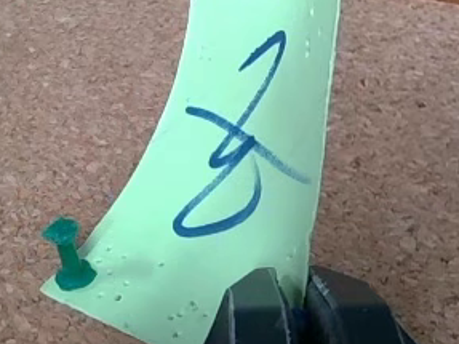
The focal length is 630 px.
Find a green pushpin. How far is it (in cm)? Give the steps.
Pixel: (71, 255)
Edges: (55, 219), (79, 289)
Apparent span = sqrt((79 - 55)**2 + (289 - 219)**2) = 74 px
True span ~ 1.4 cm
Depth = focal length * true span / apparent span = 630 * 1.4 / 74 = 11.9 cm
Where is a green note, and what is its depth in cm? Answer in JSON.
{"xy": [242, 143], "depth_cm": 12.6}
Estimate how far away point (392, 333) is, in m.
0.08
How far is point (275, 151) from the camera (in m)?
0.12
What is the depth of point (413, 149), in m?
0.14
